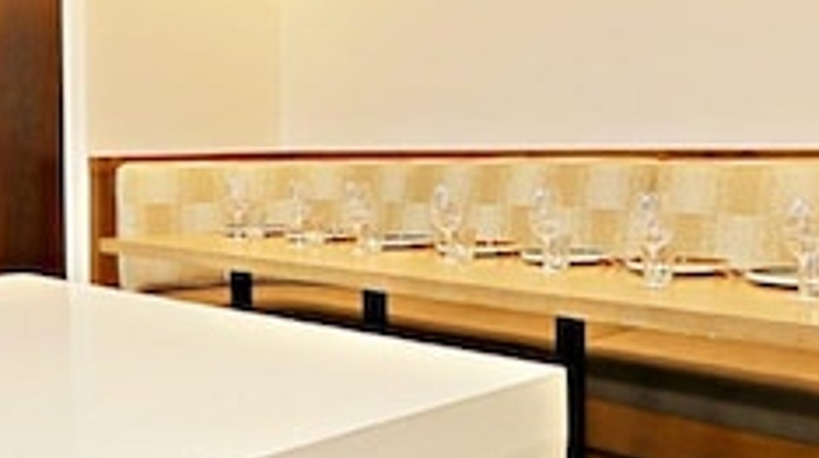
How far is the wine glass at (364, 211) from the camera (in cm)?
367.2
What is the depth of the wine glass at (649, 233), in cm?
257.3
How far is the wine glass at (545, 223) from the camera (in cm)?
286.8
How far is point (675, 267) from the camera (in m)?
2.64
